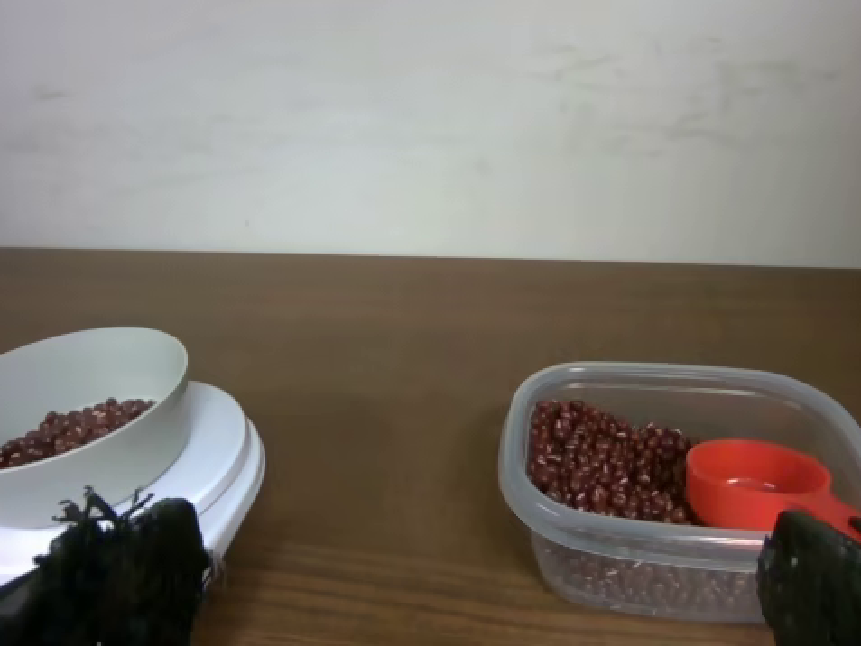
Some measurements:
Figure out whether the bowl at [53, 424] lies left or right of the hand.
left
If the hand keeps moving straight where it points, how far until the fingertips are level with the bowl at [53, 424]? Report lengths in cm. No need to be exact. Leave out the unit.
19
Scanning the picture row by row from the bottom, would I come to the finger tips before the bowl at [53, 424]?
yes
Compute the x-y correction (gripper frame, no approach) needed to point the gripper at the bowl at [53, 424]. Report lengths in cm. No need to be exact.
24 to the left; 12 down
